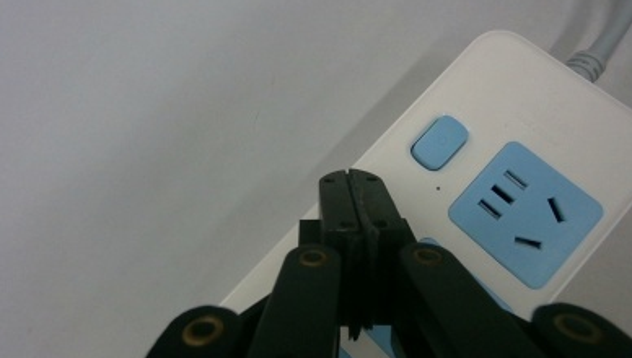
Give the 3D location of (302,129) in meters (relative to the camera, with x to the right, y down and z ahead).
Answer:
(-0.006, -0.021, 0.152)

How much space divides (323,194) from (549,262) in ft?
0.236

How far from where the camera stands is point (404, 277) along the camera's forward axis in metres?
0.067

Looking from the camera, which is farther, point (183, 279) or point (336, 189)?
point (183, 279)

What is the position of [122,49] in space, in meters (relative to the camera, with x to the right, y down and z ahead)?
(-0.094, -0.063, 0.171)

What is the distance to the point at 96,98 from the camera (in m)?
0.166

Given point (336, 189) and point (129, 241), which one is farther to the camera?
point (129, 241)

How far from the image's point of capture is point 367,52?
0.158m

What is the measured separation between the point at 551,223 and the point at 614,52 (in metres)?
0.095

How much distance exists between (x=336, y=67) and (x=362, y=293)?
0.110 metres

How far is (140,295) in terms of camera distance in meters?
0.142

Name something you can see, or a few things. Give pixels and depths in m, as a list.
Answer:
- blue button [440,142]: 0.115 m

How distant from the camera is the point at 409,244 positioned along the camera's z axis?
0.243 feet

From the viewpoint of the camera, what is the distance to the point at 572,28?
15.1 cm

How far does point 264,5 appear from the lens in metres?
0.169

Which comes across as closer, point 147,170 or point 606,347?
point 606,347

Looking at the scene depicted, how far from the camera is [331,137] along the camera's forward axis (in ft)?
0.493

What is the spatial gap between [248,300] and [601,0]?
19.1 centimetres
